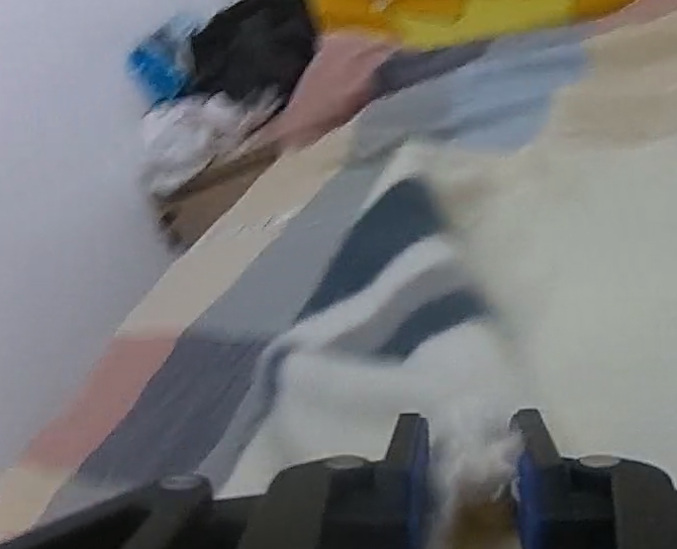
Input: in the picture how much farther away point (119, 279) is than point (550, 329)
Measure in cm.
Output: 109.2 cm
Input: What depth would a depth sensor at the camera report for point (416, 198) (cm)?
Output: 52.9 cm
Input: Give me the depth of point (493, 64). Measure in cm.
Output: 84.6 cm
Input: For point (341, 308) and point (672, 385), how much farther from the camera is the first (cm)?
Output: 21.1 cm
Input: Could you estimate how far point (180, 141) is from the camera (cm)?
Output: 140.9 cm
